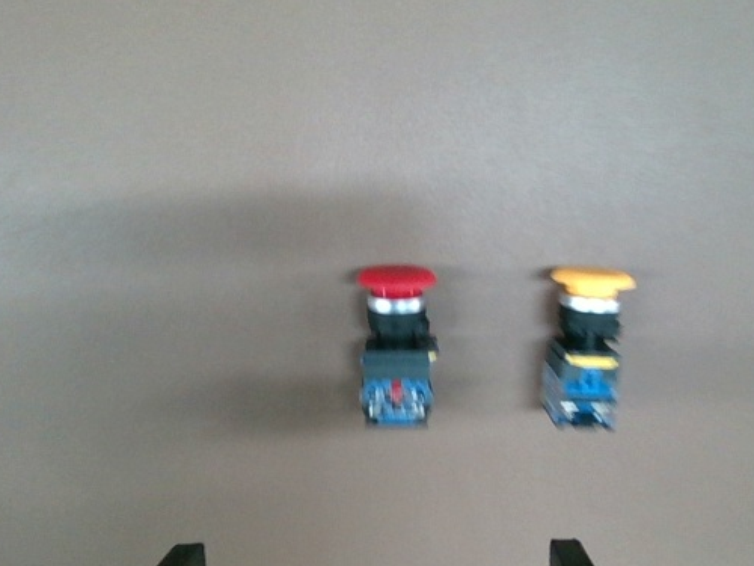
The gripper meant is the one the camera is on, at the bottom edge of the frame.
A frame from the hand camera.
does the gripper's pointing line pass within 1 inch of the red-capped button at x=395, y=344 no
